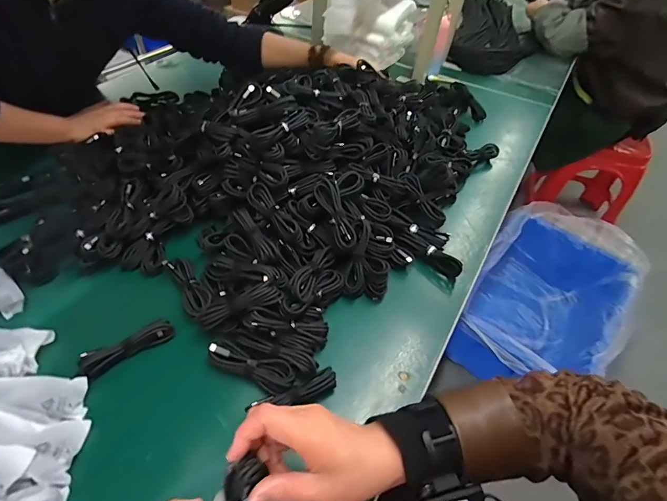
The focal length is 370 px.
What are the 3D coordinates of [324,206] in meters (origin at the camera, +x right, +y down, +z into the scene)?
(-0.016, -0.066, 0.536)

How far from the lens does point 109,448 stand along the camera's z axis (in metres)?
0.410

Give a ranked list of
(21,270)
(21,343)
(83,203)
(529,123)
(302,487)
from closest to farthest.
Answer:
(302,487), (21,343), (21,270), (83,203), (529,123)

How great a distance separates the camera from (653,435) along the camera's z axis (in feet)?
0.948

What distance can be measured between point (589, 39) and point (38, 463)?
60.63 inches

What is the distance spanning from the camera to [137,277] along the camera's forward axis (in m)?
0.553

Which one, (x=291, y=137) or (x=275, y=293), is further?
(x=291, y=137)

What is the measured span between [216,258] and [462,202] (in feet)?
1.530

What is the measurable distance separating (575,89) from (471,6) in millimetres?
481

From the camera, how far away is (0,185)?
62.4 centimetres

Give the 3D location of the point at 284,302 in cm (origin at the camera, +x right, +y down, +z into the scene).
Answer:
(-6.4, 6.4, 47.5)

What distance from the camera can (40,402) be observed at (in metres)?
0.401

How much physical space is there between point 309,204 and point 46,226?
16.56 inches

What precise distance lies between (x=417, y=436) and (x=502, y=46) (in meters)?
1.144

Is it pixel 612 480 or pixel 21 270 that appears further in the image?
pixel 21 270

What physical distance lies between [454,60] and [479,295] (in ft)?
2.802

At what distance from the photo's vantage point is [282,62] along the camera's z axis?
850 millimetres

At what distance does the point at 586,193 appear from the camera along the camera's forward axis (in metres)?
1.891

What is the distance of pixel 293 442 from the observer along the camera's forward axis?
11.36 inches

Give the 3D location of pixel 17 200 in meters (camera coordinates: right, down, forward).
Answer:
(-0.556, -0.088, 0.607)

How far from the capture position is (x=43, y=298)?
1.700ft

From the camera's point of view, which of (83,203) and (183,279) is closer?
(183,279)

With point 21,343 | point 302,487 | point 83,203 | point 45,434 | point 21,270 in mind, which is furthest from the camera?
point 83,203
